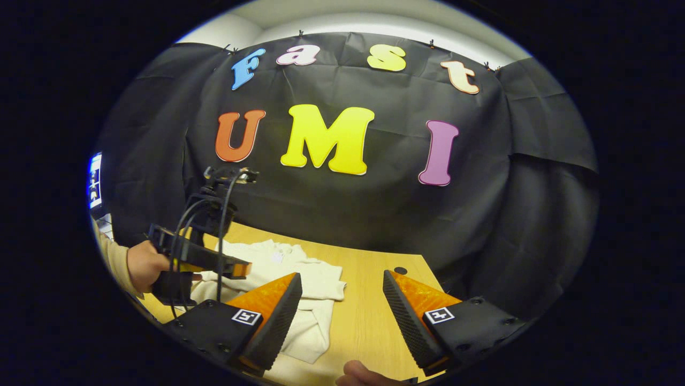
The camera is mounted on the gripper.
**Could you figure out which of the point at [249, 251] and the point at [312, 187] is farther away?**
The point at [312, 187].

**The point at [457, 232] closer than 300 millimeters to the lens? Answer yes or no.**
No.

**Tell me the distance between the camera and the point at [253, 164].**
700 millimeters.

**How far off is the point at [402, 257] from the point at [249, 251]?**
631 millimeters.

**What depth does the camera see the point at [471, 170] at?**
611 millimeters.

**Distance from camera to the point at [402, 257]: does it exceed 300 millimeters? Answer yes or no.**
Yes.

